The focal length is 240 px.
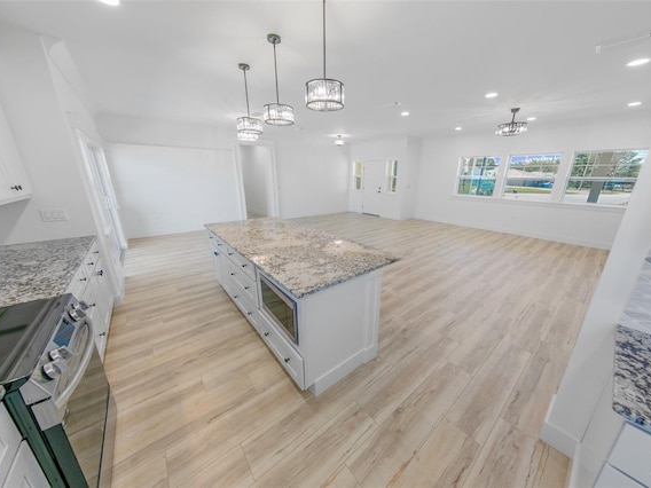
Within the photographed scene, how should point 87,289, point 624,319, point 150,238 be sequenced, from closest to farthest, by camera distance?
1. point 624,319
2. point 87,289
3. point 150,238

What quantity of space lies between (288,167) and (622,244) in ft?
24.7

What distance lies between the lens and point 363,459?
1.32 m

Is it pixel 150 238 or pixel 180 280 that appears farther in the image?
pixel 150 238

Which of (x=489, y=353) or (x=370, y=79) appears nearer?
(x=489, y=353)

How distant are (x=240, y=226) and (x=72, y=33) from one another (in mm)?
2090

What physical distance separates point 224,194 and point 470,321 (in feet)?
20.6

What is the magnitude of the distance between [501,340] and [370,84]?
3.33 meters

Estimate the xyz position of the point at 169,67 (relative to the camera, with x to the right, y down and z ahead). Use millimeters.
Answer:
(-1726, -1972, 2769)

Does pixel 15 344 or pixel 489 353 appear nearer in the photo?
pixel 15 344

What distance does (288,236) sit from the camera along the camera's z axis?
7.84ft

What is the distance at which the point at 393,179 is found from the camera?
7.62 m

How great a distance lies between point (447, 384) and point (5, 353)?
2369 millimetres

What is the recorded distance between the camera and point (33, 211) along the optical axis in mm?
2295

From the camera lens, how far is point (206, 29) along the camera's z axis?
81.5 inches

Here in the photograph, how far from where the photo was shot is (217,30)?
208 cm

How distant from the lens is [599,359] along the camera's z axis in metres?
1.10

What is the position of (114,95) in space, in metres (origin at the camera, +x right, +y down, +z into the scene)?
(-3.12, -2.21, 3.74)

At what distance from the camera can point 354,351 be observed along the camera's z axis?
73.2 inches

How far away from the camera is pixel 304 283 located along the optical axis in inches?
55.5

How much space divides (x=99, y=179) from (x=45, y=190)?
238 cm

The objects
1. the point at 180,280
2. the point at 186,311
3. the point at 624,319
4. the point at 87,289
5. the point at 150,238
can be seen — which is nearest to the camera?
the point at 624,319

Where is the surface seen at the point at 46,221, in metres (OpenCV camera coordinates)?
(-2.56, -0.21, 2.36)
